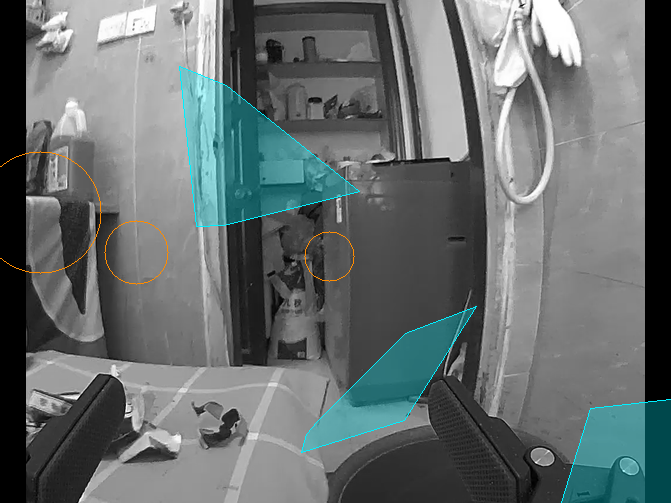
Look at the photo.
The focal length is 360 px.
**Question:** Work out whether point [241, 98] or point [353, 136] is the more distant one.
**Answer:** Point [353, 136].

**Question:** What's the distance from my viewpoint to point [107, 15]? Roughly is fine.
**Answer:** 0.7 meters.

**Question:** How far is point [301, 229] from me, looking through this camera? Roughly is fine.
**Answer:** 1.8 meters.

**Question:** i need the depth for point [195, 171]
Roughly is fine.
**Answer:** 0.8 meters.

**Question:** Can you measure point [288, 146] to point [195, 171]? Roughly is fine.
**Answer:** 1.4 meters.

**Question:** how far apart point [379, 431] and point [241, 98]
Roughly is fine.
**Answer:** 1.5 meters.

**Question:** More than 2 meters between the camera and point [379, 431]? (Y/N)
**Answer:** N.

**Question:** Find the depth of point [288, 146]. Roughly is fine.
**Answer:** 2.1 meters.

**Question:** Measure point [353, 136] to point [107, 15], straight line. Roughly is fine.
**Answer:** 1.6 meters.

